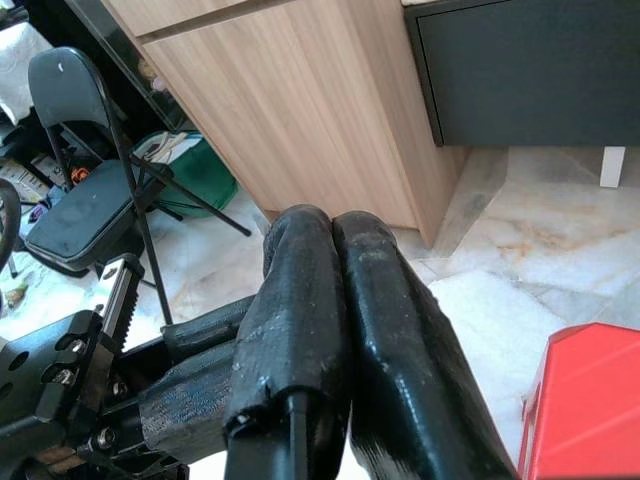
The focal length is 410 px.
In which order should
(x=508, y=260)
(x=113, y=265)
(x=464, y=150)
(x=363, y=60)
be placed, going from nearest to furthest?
(x=113, y=265), (x=363, y=60), (x=508, y=260), (x=464, y=150)

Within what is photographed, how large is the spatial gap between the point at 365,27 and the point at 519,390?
75.7 cm

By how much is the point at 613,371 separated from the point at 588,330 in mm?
45

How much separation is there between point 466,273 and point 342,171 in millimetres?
400

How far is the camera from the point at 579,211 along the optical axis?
984mm

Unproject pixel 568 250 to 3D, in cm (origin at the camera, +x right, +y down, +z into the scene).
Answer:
(58.7, 3.8, 93.5)

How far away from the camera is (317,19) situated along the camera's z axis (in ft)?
2.250

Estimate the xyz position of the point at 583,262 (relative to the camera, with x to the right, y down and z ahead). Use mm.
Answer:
(602, 64, 906)

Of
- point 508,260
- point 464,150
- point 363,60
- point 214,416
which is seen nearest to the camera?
point 214,416

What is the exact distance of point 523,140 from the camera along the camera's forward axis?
0.887 m

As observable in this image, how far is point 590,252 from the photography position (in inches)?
35.96

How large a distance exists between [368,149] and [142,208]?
26.75 inches

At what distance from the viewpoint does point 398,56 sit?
2.687 feet

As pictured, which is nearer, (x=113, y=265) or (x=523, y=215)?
(x=113, y=265)

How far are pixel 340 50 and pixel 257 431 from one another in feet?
2.449

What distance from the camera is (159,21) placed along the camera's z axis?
0.872 meters

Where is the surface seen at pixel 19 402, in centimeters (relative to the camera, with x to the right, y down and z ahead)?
(-7.8, 4.4, 10.7)

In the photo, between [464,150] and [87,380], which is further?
[464,150]

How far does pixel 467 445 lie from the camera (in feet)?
0.189

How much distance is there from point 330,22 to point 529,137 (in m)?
0.503

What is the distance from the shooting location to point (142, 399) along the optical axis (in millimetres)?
118

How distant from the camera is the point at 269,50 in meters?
0.797

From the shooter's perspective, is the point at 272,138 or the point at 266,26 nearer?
the point at 266,26
